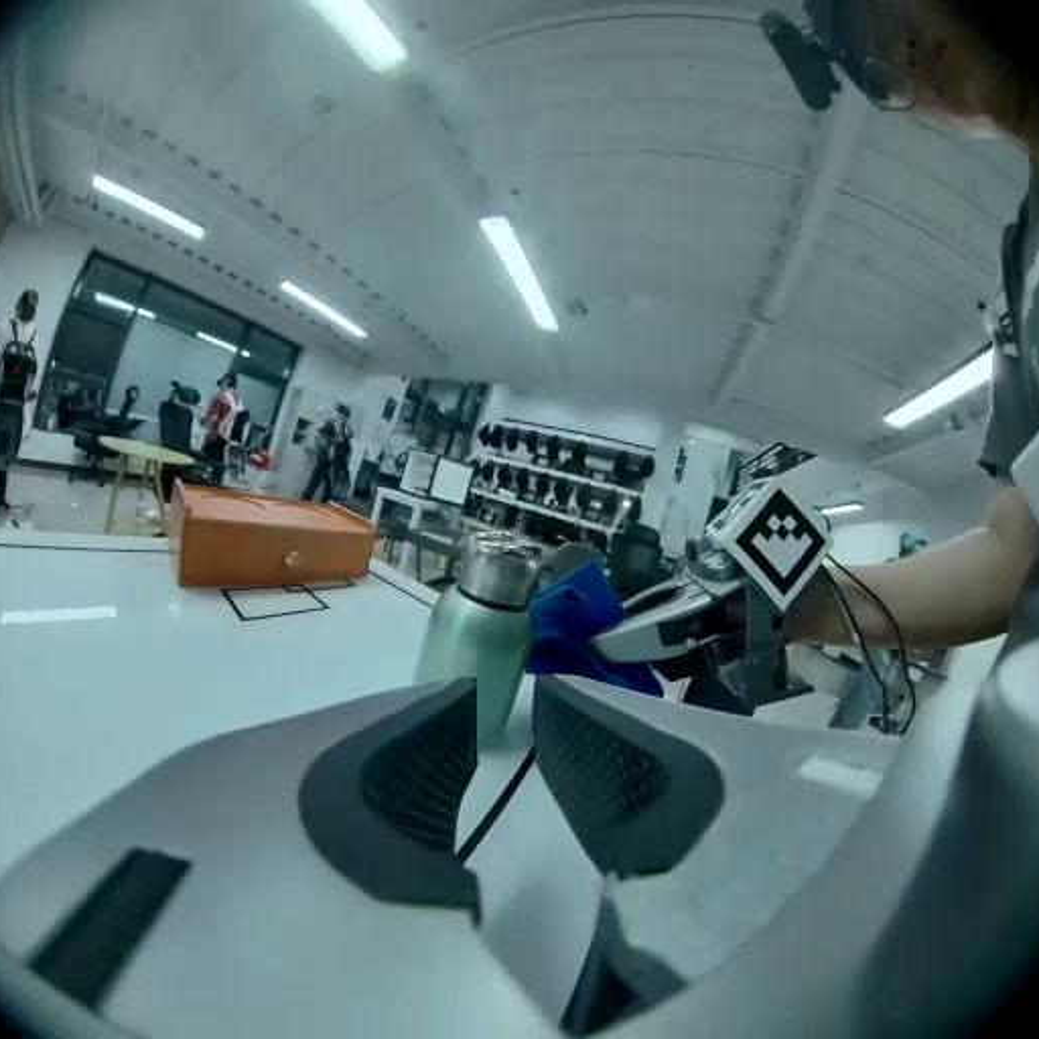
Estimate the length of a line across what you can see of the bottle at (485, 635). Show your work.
Real span ≈ 6.7 cm
Endpoints: (431, 620), (531, 648)
Span in the image = √((531 - 431)² + (648 - 620)²) = 104 px
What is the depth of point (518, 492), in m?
3.36
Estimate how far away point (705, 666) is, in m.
0.22
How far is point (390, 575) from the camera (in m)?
0.47
